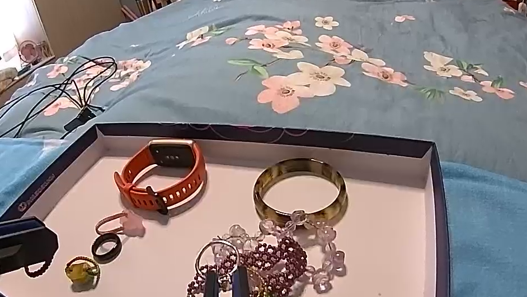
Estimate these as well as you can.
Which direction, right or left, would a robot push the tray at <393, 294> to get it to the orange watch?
left

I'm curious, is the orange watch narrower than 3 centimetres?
no

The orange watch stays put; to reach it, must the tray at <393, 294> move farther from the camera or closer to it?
farther

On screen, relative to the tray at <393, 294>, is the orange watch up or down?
up

